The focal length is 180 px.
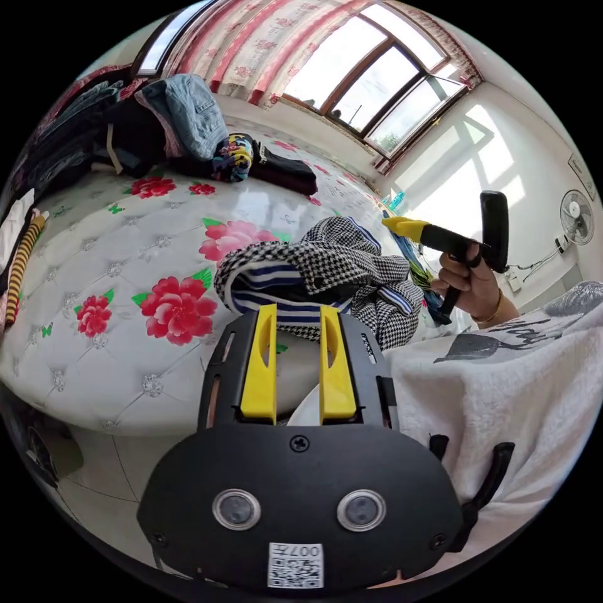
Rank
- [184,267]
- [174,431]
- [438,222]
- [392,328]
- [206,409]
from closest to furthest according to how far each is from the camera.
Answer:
[206,409] < [174,431] < [184,267] < [392,328] < [438,222]

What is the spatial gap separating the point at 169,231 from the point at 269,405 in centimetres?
40.9

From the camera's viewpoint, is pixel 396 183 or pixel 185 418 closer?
pixel 185 418

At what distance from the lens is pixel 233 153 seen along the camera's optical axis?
1.282ft

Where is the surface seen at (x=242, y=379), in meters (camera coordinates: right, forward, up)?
(-0.028, 0.071, -0.032)

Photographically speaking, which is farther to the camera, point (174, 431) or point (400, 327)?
point (400, 327)

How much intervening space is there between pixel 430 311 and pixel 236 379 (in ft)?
3.044

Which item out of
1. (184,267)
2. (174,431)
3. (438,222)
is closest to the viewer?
(174,431)

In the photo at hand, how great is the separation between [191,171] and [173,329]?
1.666 feet

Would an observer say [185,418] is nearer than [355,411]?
No

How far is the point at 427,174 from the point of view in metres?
1.362

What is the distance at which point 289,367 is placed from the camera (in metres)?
0.271

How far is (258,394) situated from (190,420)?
206mm

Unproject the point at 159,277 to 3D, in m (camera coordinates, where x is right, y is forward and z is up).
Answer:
(-0.257, 0.243, 0.050)

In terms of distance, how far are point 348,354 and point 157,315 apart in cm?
28.5

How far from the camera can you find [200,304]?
0.262 metres

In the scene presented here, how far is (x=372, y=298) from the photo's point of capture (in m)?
0.437

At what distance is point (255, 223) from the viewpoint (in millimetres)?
421

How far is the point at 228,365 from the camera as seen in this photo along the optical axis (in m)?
0.076

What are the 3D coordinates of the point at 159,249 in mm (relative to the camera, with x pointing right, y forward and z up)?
(-285, 262, 109)

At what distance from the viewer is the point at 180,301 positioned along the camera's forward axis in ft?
0.809

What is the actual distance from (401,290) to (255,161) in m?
0.663

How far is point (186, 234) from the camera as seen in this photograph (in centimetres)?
30.6
